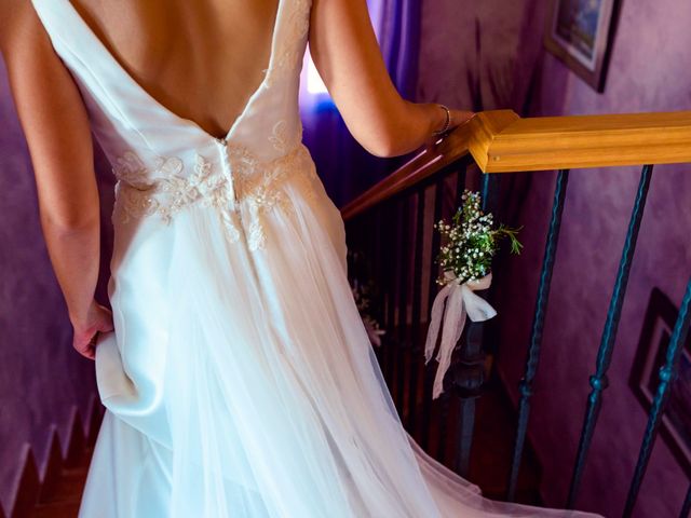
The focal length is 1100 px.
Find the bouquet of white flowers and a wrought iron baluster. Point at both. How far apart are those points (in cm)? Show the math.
Bouquet of white flowers: at (463, 277), depth ≈ 181.9 cm
Wrought iron baluster: at (609, 334), depth ≈ 187.9 cm
Offset in the image plane ≈ 27.2 cm
Depth offset = 187.9 - 181.9 = 6.0 cm
Total distance = sqrt(offset in the image plane^2 + depth offset^2) = sqrt(27.2^2 + 6.0^2) = 27.9 cm
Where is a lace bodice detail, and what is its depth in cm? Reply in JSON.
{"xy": [214, 187], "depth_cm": 181.7}
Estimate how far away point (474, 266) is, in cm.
180.8
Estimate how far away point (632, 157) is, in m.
1.658
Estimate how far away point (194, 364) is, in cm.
181.0
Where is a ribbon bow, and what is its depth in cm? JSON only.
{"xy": [454, 319], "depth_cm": 185.4}
